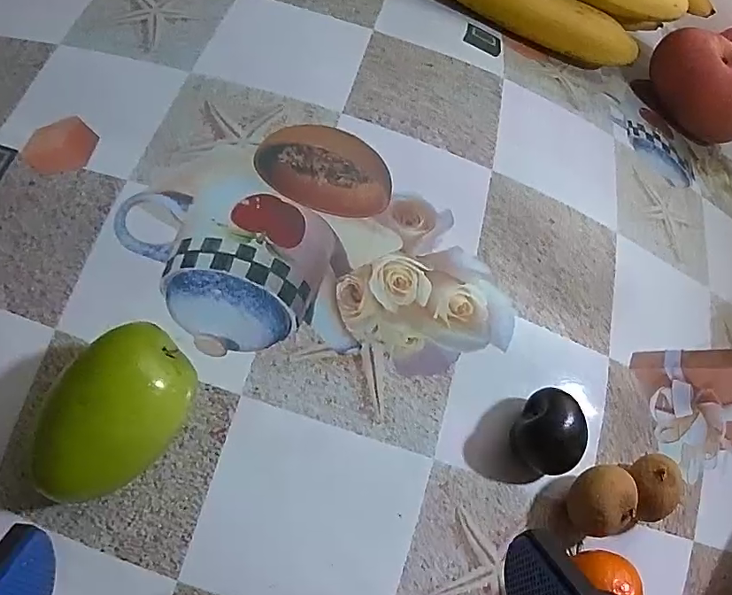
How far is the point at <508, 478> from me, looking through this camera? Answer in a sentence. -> The point at <508, 478> sits about 178 millimeters away.
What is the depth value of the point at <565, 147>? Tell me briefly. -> Looks like 245 millimeters.
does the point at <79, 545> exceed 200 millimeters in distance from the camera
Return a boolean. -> false
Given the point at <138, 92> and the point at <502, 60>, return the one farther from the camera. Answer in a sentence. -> The point at <502, 60> is further away.
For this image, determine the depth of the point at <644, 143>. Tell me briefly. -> About 269 millimeters from the camera.
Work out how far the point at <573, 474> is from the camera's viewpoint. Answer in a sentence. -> I'd estimate 185 millimeters.
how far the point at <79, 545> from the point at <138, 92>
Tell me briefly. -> Close to 175 millimeters.
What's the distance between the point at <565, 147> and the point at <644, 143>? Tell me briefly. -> About 66 millimeters.
